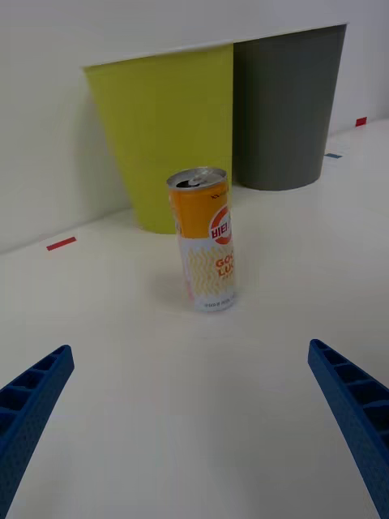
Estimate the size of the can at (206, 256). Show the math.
Actual size ≈ 13.7 cm
Edge pixels: (195, 167), (213, 310)
Size in pixels = sqrt((213 - 195)^2 + (310 - 167)^2) = 144 px
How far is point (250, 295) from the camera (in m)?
0.34
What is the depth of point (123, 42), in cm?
47.0
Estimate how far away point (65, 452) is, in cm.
22.1
